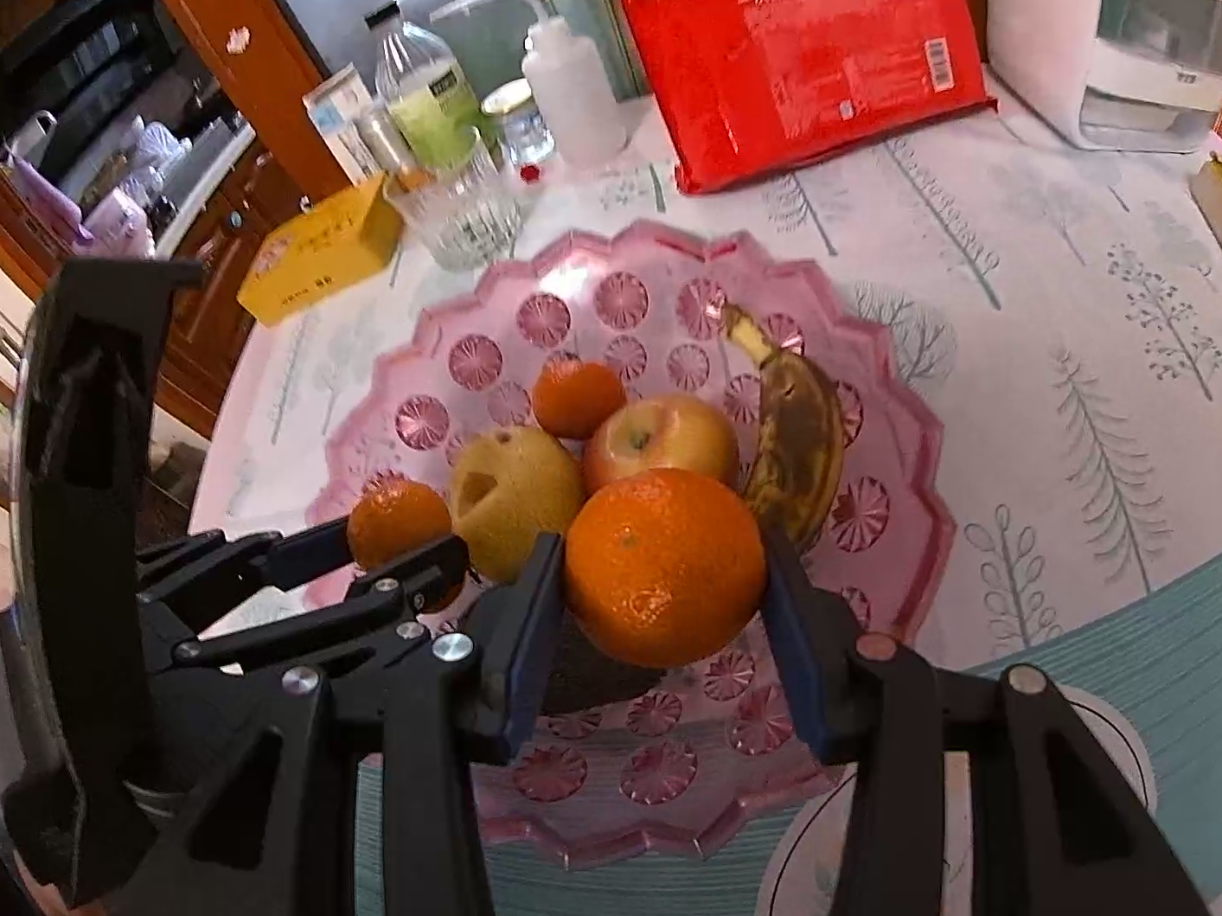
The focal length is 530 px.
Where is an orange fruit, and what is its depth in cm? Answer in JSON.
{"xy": [666, 555], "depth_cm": 9.8}
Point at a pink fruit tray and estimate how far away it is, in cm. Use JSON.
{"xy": [675, 766], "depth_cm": 15.6}
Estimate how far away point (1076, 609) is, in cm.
17.7
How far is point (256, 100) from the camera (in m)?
0.381
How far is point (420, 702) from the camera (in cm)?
6.2
